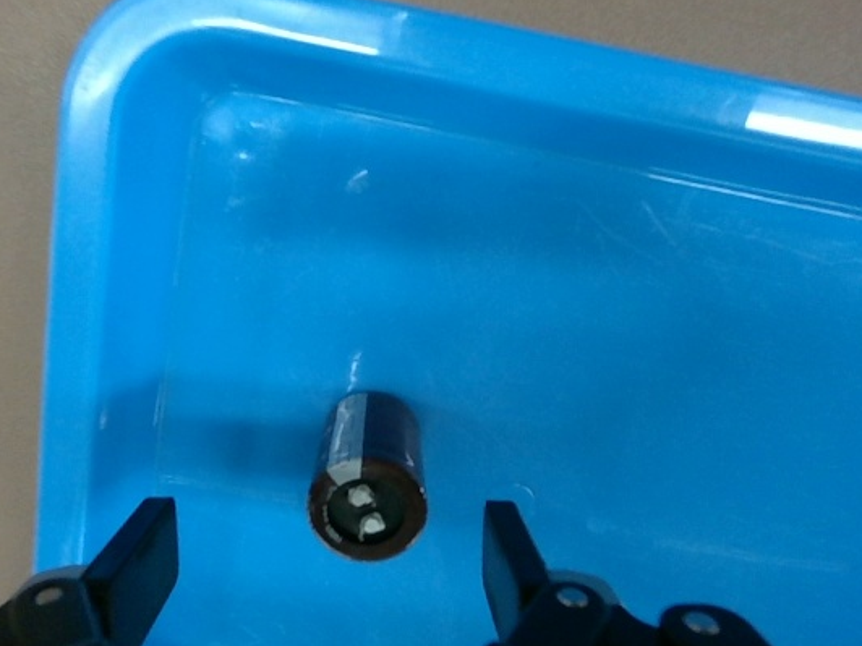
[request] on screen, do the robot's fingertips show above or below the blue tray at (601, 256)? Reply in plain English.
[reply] The robot's fingertips appear below the blue tray at (601, 256) in the picture.
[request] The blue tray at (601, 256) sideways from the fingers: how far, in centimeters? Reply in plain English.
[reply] With respect to the gripper tips, the lateral displacement of the blue tray at (601, 256) is 7.7 cm right.
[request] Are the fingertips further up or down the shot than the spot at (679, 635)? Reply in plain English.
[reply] In the shot, the fingertips appear further up.
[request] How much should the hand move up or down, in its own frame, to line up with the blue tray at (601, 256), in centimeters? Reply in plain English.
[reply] The up/down move of the end effector in its own frame that lines it up with the blue tray at (601, 256) is 7.5 cm up.
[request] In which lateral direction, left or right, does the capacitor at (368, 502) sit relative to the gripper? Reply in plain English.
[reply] From the hand's current position, the capacitor at (368, 502) is to the right.
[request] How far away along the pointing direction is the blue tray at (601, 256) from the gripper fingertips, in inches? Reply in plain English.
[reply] Measured along the approach axis, the fingertips are short of the blue tray at (601, 256) by 0.8 in.
